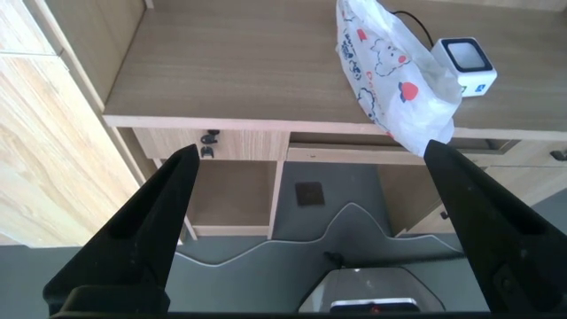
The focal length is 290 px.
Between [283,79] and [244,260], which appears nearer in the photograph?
[283,79]

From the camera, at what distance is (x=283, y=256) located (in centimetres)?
101.4

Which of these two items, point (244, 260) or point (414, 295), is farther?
point (244, 260)

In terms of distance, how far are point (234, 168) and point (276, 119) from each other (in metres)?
0.606

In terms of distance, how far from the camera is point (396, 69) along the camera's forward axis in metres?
0.408

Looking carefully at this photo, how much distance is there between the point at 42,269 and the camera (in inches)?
36.34

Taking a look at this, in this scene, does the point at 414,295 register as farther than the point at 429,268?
No

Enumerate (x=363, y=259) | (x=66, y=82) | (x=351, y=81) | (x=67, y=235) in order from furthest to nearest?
1. (x=363, y=259)
2. (x=67, y=235)
3. (x=351, y=81)
4. (x=66, y=82)

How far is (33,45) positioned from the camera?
34.7 centimetres

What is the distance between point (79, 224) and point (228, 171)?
464 mm

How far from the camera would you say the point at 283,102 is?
0.503 meters

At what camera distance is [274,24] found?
0.631 meters

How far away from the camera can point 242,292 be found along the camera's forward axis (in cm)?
94.0

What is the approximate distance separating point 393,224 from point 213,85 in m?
0.867

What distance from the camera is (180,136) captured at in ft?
1.669

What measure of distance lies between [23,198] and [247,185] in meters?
0.592

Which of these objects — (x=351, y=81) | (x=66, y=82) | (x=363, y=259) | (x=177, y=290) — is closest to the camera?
(x=66, y=82)

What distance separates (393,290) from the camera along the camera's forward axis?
85.9 cm

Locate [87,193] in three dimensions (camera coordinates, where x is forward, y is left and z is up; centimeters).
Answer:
(63.9, 43.4, -5.8)

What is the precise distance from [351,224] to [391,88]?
771 millimetres

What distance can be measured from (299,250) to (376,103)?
27.65 inches

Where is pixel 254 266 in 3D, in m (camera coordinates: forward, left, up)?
(0.989, 0.097, -0.338)

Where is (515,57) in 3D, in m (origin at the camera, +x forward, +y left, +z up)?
(0.673, -0.544, 0.259)
